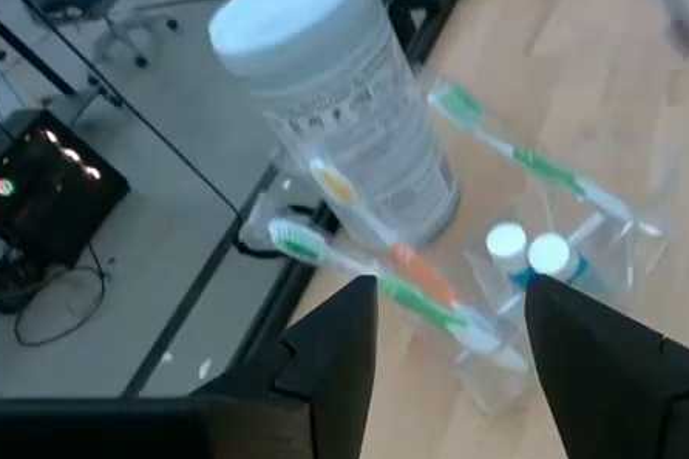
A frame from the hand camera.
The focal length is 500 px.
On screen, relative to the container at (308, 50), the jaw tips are lower.
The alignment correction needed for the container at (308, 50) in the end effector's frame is 63 mm left and 41 mm up.
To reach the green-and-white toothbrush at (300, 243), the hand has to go left.
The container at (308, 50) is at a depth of 277 mm.
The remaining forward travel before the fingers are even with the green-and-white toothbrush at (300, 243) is 131 mm.
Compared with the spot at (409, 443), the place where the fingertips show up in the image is higher.
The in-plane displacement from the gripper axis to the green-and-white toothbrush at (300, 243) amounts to 62 mm left and 48 mm down.
